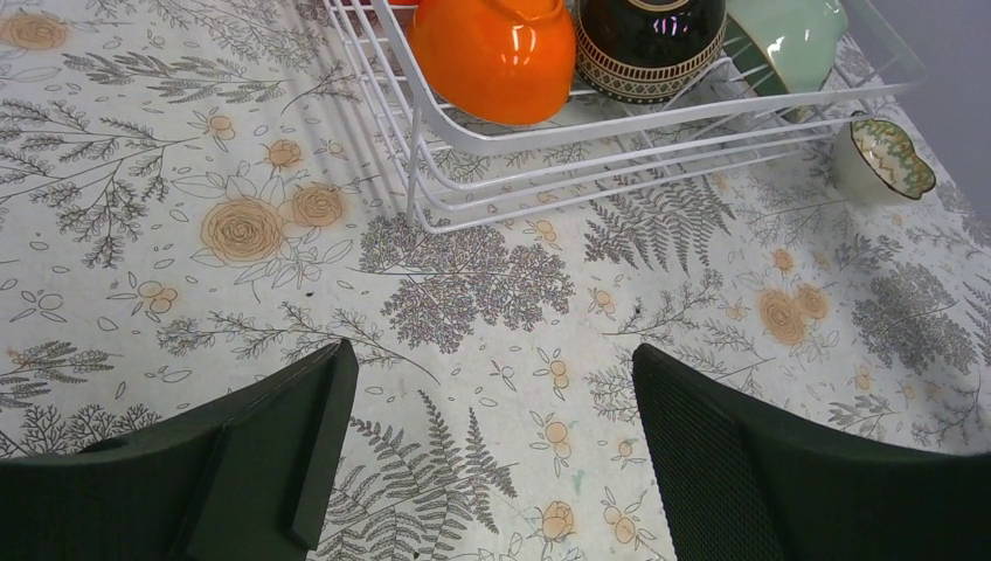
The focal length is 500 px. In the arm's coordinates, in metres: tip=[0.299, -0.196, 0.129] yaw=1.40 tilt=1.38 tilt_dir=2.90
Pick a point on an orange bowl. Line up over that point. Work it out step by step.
Orange bowl: pixel (493, 46)
Going straight down, the gripper lands at: (411, 432)
Offset right in the image ~ 0.018 m
Offset up in the image ~ 0.208 m
Image right, in the arm's axes = (cos(yaw), sin(yaw)) = (cos(1.40), sin(1.40)) = (0.170, 0.985)
Image up, in the arm's axes = (-sin(yaw), cos(yaw)) = (-0.985, 0.170)
Move = offset right * image right + offset up * image up = 0.018 * (0.170, 0.985) + 0.208 * (-0.985, 0.170) = (-0.202, 0.053) m
Goal = tip + move = (0.299, -0.196) + (-0.202, 0.053) = (0.097, -0.143) m
Distance to move = sqrt((-0.202)**2 + 0.053**2) = 0.209 m
Lined up already (within 0.02 m)? 0.209 >= 0.02, so no
